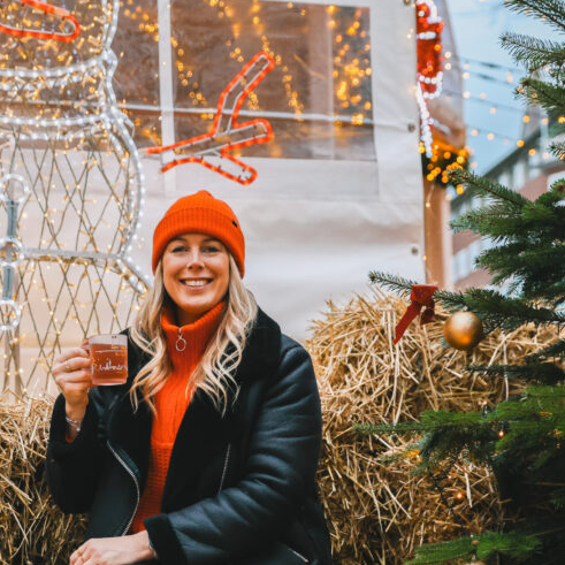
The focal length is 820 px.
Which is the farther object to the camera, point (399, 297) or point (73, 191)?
point (73, 191)

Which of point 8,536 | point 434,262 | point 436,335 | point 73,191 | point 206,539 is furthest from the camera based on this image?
point 434,262

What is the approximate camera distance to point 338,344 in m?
2.41

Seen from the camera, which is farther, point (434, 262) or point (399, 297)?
point (434, 262)

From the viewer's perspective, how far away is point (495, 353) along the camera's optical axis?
226 centimetres

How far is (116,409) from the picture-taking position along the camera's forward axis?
1844 mm

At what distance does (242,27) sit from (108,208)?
36.2 inches

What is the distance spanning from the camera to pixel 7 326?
8.16 ft

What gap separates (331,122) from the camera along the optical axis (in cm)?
338

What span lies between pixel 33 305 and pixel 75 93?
0.79 meters

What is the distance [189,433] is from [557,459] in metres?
0.79

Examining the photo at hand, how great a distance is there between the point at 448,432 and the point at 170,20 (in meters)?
2.17

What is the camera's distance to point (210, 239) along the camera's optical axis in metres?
2.02

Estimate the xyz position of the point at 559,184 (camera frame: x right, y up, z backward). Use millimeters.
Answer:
(565, 199, -1694)

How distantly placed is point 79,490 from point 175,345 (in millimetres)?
399

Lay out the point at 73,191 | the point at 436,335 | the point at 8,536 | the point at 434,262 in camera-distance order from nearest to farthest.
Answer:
the point at 8,536
the point at 436,335
the point at 73,191
the point at 434,262

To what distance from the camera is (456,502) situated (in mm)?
2087

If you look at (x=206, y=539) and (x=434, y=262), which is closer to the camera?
(x=206, y=539)

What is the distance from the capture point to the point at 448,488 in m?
2.09

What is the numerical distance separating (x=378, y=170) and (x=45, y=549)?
2.03 metres

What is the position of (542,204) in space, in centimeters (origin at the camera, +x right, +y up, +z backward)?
(57, 17, -181)

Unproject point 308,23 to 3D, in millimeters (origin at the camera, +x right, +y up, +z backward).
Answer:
(108, 1061, -3403)

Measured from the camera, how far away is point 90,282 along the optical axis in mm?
2830
